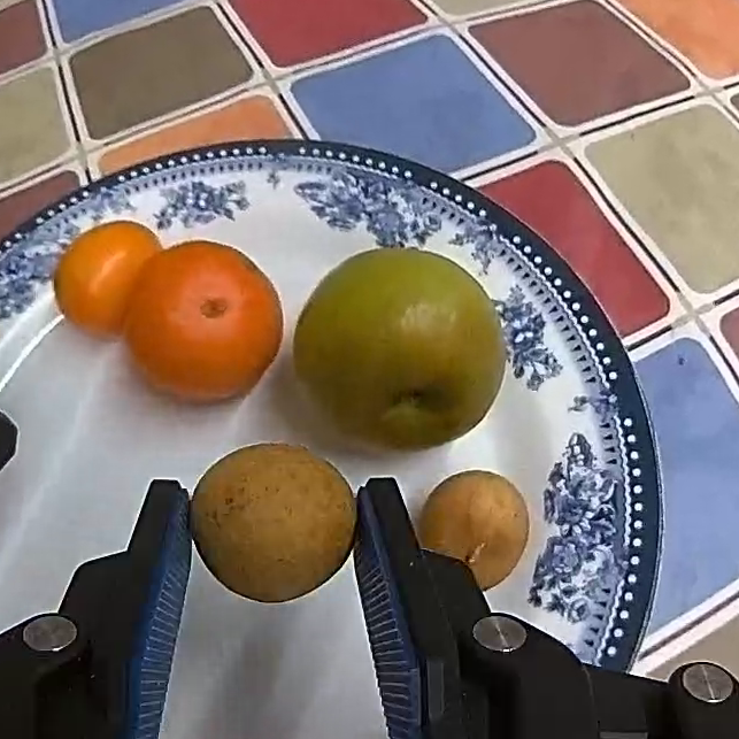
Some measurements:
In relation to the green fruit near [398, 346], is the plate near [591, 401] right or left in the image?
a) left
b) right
b)
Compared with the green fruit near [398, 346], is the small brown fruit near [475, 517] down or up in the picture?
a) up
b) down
b)
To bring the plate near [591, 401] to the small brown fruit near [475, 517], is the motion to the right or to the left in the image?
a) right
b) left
b)
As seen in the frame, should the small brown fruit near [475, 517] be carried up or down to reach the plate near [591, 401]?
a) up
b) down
a)
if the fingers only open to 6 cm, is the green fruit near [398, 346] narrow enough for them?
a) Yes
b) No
a)
